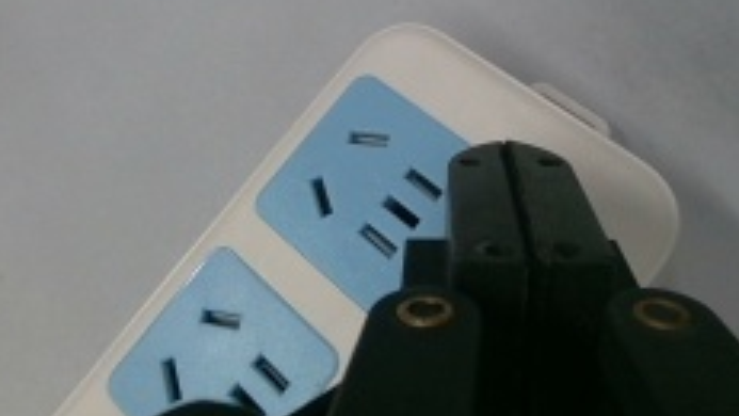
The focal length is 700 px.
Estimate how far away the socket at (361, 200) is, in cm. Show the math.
Real size ≈ 3.4 cm
Endpoints: (311, 260), (431, 119)
Size in the image = √((431 - 311)² + (260 - 119)²) = 185 px
Distance = focal length · real size / size in the image = 700 · 3.4 / 185 = 12.9 cm
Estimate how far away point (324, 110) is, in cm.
13.5
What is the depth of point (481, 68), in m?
0.13
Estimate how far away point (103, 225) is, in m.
0.17
